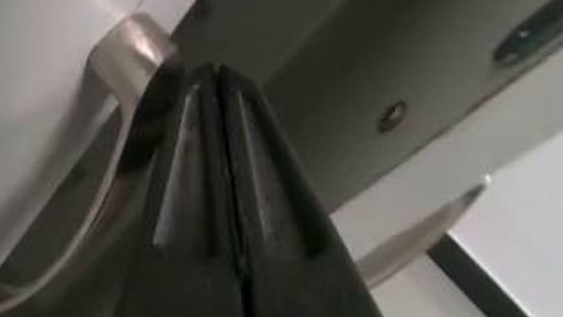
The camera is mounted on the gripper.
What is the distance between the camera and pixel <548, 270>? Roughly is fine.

Depth: 124 cm.

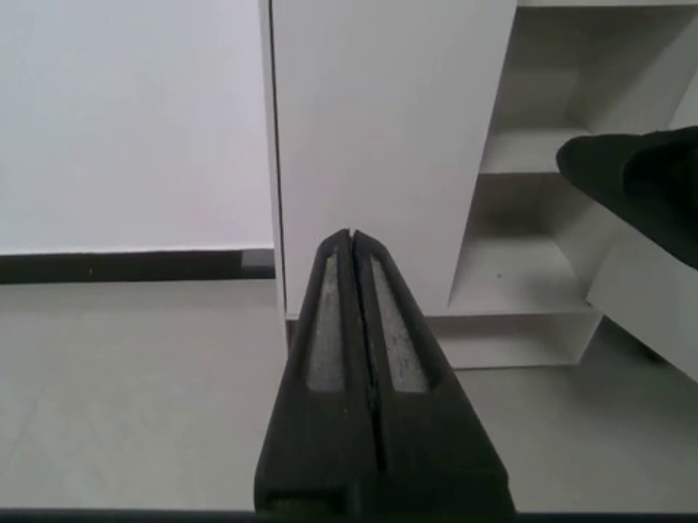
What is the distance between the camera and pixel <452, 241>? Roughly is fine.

Depth: 57 cm.

